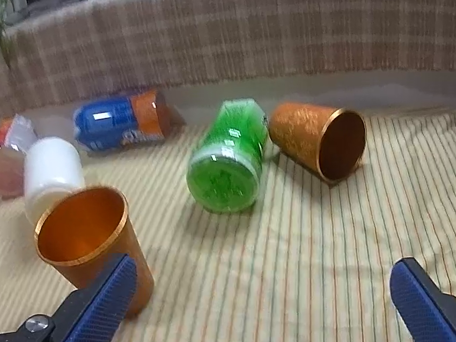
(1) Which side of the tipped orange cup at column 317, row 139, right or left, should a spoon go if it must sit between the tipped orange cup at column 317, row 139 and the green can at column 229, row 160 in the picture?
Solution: left
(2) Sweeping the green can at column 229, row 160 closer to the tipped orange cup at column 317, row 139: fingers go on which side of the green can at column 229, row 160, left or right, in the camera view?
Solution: left
